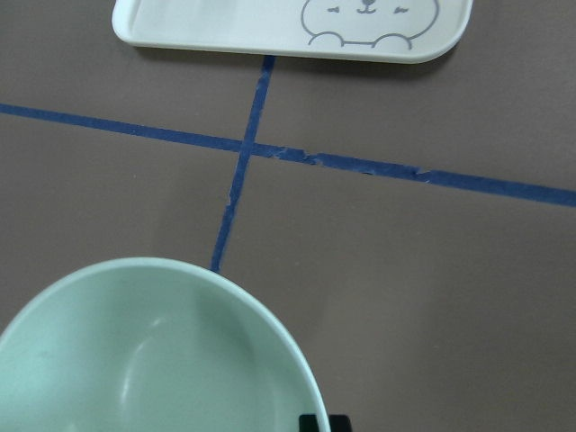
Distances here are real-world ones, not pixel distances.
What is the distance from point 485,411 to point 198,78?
0.320 meters

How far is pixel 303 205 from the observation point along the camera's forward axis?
11.87 inches

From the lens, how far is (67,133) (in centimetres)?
39.4

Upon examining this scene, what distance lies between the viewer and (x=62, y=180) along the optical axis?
1.264 feet

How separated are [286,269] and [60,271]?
0.693 feet

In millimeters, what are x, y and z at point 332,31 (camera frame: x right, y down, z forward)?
(33, -140, 317)

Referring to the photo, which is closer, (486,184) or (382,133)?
(486,184)

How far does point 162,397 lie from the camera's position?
0.616 feet

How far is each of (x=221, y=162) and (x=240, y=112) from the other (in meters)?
0.043

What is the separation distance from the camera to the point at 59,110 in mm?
403

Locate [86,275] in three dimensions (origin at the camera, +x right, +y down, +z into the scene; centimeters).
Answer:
(-8.1, 2.5, 16.7)

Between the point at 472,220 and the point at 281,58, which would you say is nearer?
the point at 472,220

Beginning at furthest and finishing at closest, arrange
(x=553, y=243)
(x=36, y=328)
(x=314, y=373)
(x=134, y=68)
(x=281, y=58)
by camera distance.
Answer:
(x=134, y=68) > (x=281, y=58) > (x=314, y=373) > (x=553, y=243) > (x=36, y=328)

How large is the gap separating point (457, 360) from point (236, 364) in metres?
0.143

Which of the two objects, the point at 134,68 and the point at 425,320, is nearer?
the point at 425,320

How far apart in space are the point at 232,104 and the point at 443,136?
164 millimetres

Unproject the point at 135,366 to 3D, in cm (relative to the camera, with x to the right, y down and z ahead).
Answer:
(-7.0, 6.9, 18.9)

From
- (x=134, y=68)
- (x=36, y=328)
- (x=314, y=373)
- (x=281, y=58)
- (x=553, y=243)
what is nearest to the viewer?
(x=36, y=328)

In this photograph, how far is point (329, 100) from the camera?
310mm

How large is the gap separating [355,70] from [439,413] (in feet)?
0.776

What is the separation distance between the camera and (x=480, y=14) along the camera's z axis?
0.283 m

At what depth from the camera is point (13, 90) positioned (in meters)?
0.431

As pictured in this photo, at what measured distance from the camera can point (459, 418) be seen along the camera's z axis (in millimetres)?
246
